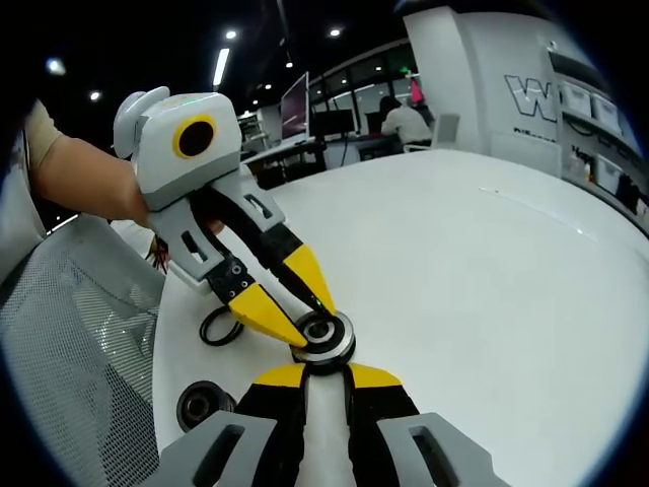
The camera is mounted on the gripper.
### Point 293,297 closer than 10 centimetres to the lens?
nope

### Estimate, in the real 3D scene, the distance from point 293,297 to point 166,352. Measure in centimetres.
Approximately 14.0 centimetres.

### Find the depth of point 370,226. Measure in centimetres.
Roughly 27.3 centimetres.

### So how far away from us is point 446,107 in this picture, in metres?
1.540 metres, roughly.

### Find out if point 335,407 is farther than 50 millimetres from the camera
yep

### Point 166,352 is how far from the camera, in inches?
I'd estimate 5.8 inches.

